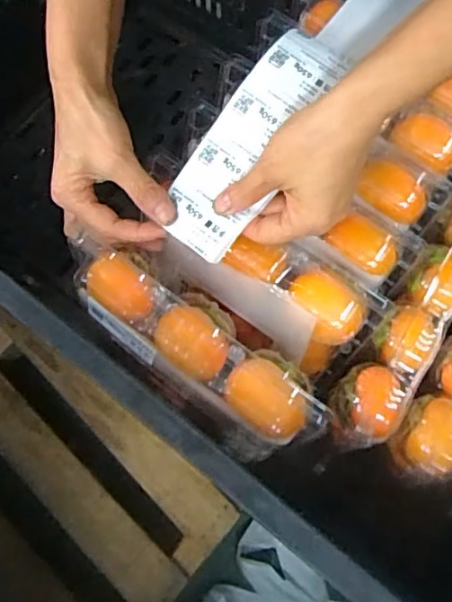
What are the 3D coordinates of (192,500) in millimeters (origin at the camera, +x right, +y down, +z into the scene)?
(-53, 298, 967)

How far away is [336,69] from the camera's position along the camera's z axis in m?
0.373

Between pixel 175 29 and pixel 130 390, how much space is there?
0.477 meters

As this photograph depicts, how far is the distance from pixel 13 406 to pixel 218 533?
1.263ft

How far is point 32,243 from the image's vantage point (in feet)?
2.168

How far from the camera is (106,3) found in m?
0.347

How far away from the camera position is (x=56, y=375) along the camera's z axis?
3.235 ft

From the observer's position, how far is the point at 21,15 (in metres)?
0.505

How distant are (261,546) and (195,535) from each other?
0.478 ft

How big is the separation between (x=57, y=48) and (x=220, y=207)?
0.154 metres

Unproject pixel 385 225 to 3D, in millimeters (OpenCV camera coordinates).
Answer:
(120, -62, 416)

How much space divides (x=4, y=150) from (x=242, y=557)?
0.763 meters

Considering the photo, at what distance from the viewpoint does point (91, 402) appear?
3.183ft

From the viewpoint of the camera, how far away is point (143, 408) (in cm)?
33.6

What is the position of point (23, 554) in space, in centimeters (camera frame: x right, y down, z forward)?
(-31.0, 36.9, 94.9)

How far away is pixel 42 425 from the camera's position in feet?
3.156

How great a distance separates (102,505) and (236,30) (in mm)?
731

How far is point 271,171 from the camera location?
1.092 ft
